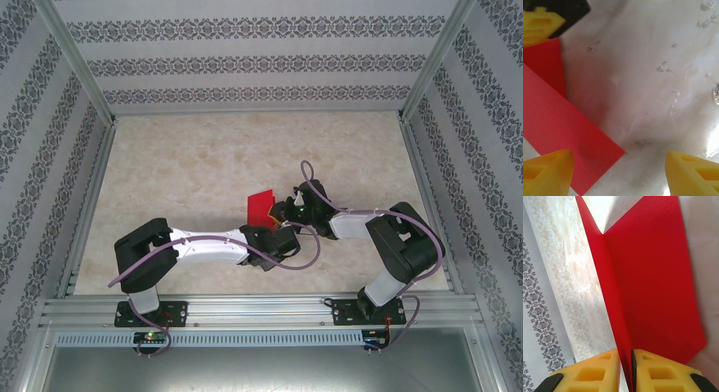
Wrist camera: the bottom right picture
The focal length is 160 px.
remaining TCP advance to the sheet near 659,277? 3.5 cm.
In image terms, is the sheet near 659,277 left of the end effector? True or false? False.
